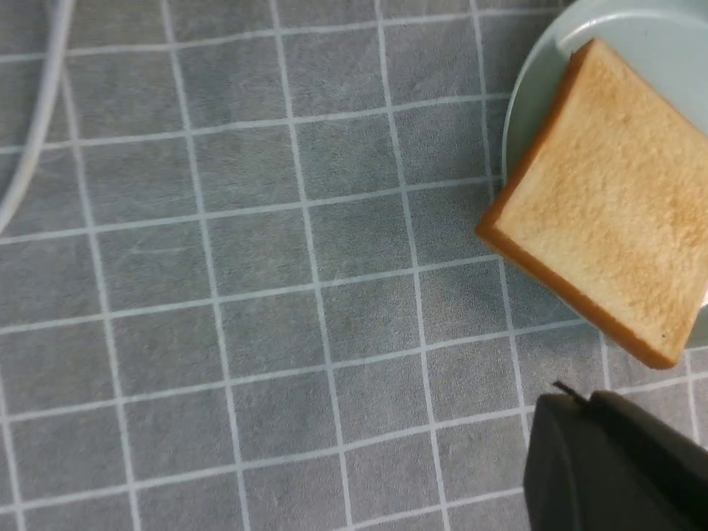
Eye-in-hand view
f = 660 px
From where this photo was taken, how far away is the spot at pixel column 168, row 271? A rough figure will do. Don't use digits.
eleven inches
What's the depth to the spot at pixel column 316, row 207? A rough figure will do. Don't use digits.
twelve inches
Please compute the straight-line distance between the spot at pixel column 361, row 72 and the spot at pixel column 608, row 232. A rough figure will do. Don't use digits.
five inches
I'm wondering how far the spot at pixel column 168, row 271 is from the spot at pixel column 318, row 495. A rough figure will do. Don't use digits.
five inches
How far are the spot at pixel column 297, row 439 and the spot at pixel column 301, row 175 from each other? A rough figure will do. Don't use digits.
five inches
